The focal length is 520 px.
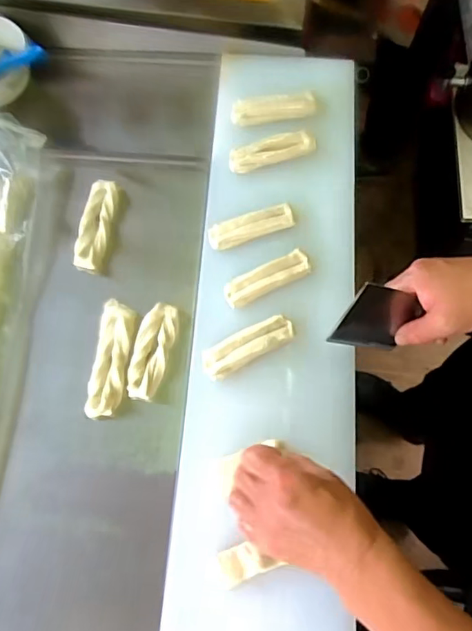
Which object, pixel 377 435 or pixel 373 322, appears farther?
pixel 377 435

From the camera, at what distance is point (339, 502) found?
1.345ft

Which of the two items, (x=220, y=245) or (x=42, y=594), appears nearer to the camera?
(x=42, y=594)

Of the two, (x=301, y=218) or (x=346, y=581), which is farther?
(x=301, y=218)

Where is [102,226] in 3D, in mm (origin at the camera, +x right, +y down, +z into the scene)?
(-163, -109, 637)

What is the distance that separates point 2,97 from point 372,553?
69.5 cm

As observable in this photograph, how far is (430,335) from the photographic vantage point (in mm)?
485

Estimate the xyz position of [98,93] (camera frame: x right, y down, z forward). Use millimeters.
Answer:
(-214, -344, 815)

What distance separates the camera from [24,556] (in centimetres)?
52.2

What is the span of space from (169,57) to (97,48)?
101 mm

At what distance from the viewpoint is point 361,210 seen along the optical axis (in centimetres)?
161.8

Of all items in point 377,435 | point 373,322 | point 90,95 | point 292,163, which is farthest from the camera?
point 377,435

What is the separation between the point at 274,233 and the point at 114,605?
44.5 centimetres

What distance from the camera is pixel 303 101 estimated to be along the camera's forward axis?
693 millimetres

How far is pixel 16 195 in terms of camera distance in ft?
2.080

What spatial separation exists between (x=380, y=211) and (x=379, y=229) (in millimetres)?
61

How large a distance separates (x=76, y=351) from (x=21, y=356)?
6.2cm

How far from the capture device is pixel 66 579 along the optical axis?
1.719 feet

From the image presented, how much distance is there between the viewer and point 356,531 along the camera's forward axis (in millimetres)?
397

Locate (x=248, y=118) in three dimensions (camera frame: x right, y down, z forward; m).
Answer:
(0.017, -0.259, 0.688)

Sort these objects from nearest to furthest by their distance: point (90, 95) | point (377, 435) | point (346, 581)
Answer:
1. point (346, 581)
2. point (90, 95)
3. point (377, 435)

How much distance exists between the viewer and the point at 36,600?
50.8cm

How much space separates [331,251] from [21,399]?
397 mm
